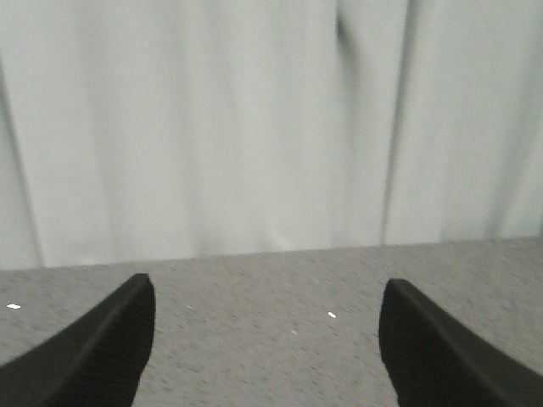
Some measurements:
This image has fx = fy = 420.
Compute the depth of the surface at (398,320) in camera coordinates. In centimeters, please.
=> ~10.3 cm.
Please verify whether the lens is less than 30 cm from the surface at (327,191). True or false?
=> False.
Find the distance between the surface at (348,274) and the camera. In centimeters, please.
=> ~52.7 cm.
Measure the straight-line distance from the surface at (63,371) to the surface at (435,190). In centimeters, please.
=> ~56.5 cm.
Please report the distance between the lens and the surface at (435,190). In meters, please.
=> ~0.571 m.
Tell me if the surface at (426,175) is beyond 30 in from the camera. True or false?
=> False.
